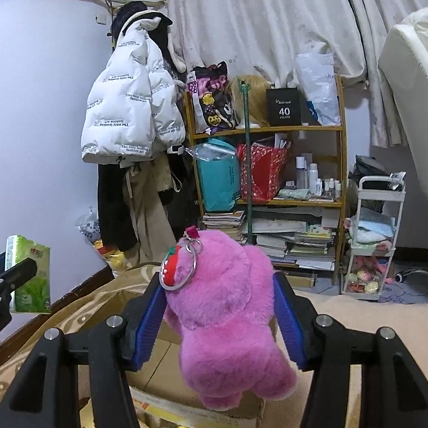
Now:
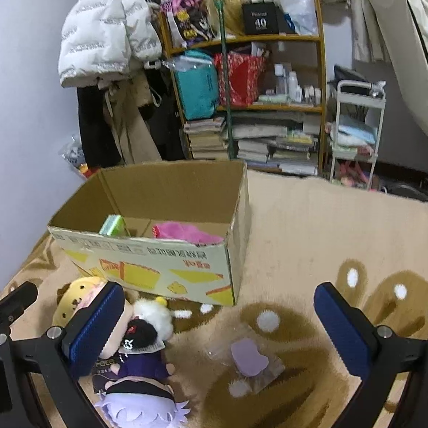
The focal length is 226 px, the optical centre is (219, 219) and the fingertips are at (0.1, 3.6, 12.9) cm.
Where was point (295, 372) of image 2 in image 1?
out of view
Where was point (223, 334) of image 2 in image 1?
out of view
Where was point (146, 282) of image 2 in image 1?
[169, 417]
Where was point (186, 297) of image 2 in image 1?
out of view
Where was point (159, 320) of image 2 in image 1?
out of view
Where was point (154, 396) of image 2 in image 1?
out of view
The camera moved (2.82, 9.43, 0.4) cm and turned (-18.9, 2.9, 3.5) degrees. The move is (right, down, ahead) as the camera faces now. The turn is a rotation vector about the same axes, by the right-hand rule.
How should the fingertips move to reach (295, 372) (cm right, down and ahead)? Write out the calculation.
Same point in image 1: out of view, so can't triangulate
Depth by eye ≈ 18.2 cm
Right of the camera ≈ 7.8 cm
Down from the camera ≈ 15.7 cm
From the fingertips = (right, down, depth) − fingertips = (7.8, 15.7, 18.2) − (0.1, 3.6, 12.9) = (7.7, 12.1, 5.3) cm
Is that point where the fingertips would close? no
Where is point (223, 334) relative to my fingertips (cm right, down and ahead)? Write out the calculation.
Same point in image 1: out of view, so can't triangulate
Depth by eye ≈ 22.8 cm
Right of the camera ≈ 0.5 cm
Down from the camera ≈ 12.8 cm
From the fingertips = (right, down, depth) − fingertips = (0.5, 12.8, 22.8) − (0.1, 3.6, 12.9) = (0.4, 9.2, 9.9) cm
Is that point where the fingertips would close? no
